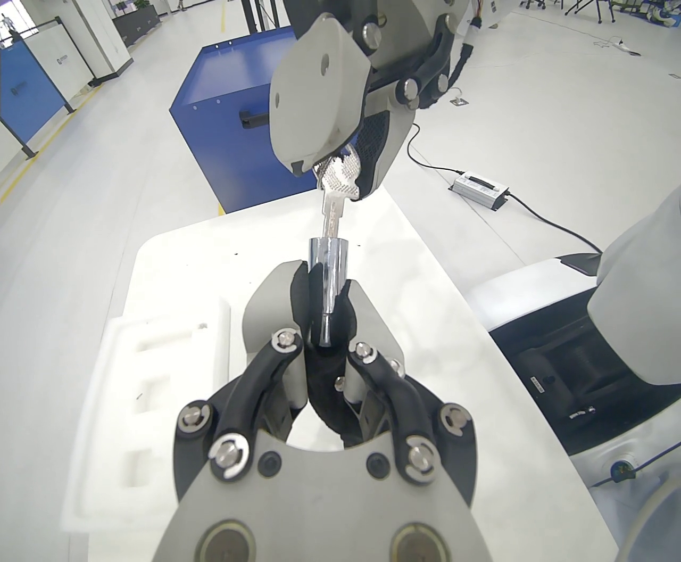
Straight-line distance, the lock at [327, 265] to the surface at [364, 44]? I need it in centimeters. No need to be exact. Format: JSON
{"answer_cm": 9}

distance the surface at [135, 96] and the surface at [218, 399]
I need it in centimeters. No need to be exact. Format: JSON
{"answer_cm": 509}

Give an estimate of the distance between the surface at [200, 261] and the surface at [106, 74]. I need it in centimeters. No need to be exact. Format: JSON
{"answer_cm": 661}

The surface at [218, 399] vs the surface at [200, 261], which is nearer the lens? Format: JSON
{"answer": "surface at [218, 399]"}

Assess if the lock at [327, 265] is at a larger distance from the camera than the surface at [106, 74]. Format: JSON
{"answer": false}

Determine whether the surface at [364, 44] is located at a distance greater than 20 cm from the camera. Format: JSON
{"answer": false}

